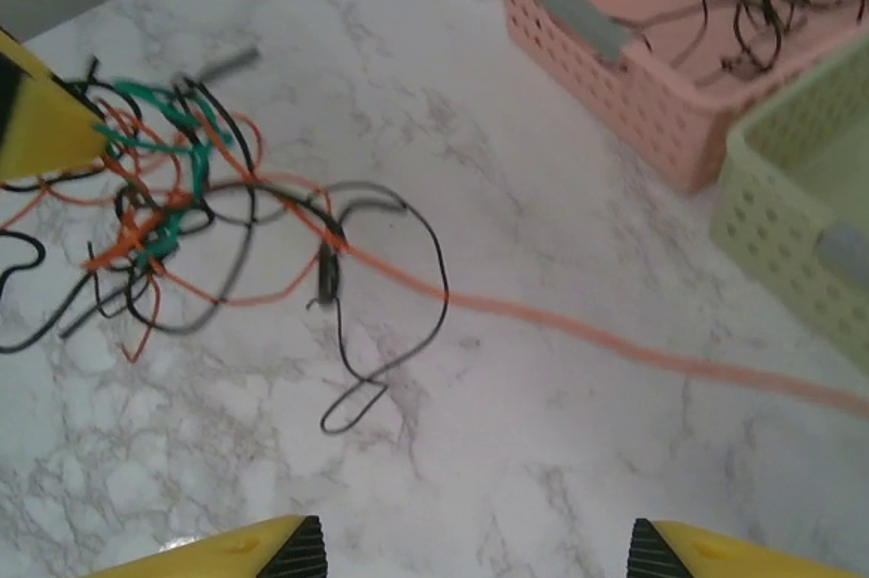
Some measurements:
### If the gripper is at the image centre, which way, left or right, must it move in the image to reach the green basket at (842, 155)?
right

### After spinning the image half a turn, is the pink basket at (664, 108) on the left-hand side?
yes

